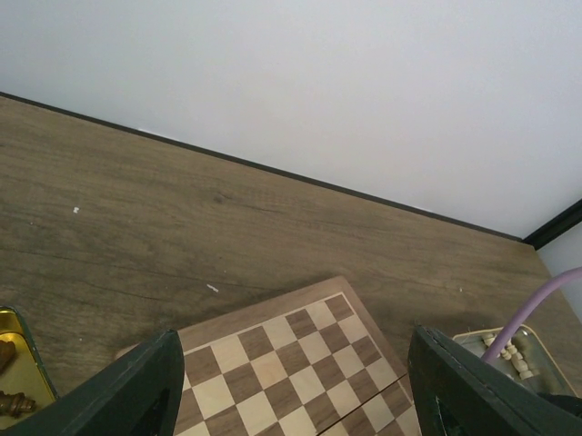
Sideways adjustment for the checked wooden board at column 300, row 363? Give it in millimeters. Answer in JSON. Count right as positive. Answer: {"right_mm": 5}
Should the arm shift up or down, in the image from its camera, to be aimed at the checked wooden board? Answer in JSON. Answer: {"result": "down"}
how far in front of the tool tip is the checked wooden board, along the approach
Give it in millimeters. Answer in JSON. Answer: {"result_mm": 206}
